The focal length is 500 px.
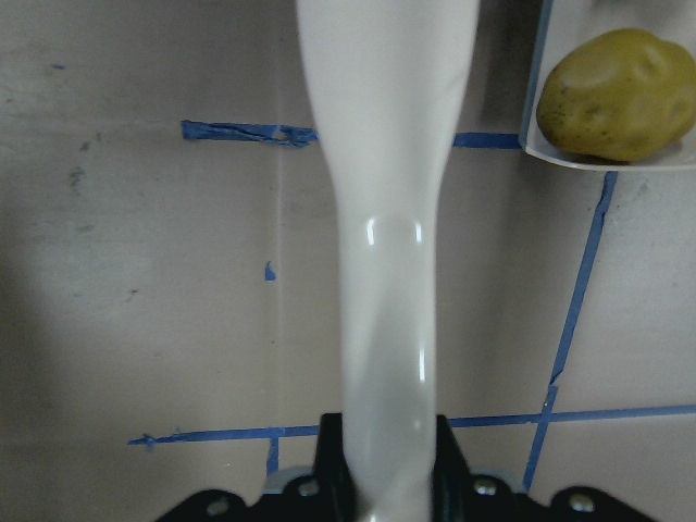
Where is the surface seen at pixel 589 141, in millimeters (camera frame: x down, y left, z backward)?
(-70, -139, -295)

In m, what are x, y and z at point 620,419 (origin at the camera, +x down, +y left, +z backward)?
(0.146, -0.247, -0.462)

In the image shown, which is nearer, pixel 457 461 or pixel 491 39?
pixel 457 461

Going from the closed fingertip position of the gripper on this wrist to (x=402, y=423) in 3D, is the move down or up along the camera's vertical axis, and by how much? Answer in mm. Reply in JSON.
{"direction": "up", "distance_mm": 18}

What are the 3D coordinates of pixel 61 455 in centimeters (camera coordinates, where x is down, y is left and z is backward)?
(15.4, 22.9, -39.5)

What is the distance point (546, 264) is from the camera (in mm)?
385

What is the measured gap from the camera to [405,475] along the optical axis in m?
0.127

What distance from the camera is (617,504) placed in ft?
0.346

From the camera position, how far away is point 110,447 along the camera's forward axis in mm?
398

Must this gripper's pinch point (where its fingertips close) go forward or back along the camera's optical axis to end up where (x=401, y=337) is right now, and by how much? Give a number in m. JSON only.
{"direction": "back", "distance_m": 0.035}

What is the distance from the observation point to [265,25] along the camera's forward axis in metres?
0.294

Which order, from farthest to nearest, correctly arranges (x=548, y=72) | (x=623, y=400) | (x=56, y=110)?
(x=623, y=400) > (x=548, y=72) > (x=56, y=110)

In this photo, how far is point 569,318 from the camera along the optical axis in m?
0.408

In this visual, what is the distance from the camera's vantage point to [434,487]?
13.5 centimetres

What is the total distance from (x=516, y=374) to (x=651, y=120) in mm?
228

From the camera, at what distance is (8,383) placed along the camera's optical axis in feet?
1.193

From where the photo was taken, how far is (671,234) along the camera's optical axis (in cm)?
38.9

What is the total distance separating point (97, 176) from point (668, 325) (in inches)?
17.89

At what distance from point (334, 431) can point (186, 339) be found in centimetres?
25.4

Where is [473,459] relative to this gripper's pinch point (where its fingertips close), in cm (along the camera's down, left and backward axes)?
(12.3, -9.8, -29.7)

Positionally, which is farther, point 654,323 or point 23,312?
point 654,323

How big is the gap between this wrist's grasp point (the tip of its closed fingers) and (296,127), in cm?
21.9

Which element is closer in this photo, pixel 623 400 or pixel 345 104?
pixel 345 104

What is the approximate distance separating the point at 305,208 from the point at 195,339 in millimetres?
129

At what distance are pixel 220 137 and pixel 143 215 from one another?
0.241 ft

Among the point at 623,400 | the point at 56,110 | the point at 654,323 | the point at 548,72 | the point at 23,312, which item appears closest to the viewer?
the point at 56,110

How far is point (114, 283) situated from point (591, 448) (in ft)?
1.438
